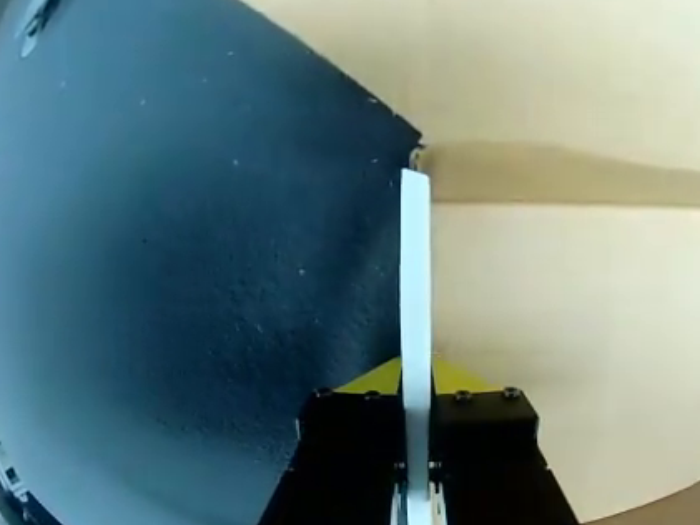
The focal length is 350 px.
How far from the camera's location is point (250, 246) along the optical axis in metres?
0.117

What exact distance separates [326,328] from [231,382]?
0.150 feet

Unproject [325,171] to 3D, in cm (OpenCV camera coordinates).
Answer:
(-0.9, -2.9, 11.1)

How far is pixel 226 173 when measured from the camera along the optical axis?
11.8cm

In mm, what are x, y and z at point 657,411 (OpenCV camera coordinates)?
(117, 65, 90)

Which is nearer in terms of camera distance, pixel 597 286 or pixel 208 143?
pixel 597 286

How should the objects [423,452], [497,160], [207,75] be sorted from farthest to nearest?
[207,75] → [497,160] → [423,452]

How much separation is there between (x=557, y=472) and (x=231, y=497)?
0.138m

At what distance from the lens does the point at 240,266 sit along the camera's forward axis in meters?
0.118

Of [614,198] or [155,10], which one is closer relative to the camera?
[614,198]

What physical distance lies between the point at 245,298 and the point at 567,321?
10.9 cm

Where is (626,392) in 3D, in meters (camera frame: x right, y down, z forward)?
(0.098, 0.052, 0.093)

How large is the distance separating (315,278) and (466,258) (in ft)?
0.158

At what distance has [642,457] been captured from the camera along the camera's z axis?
91 mm

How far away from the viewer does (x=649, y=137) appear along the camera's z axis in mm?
86

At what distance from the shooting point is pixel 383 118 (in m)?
0.106

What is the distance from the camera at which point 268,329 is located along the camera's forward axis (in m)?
0.117

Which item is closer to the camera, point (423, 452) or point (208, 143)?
point (423, 452)

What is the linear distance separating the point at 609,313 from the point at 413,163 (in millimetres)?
84

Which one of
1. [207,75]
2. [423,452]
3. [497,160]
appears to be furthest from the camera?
[207,75]

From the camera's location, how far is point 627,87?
8.7 centimetres

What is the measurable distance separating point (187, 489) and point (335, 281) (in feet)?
0.445

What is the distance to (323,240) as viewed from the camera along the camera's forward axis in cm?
11.2
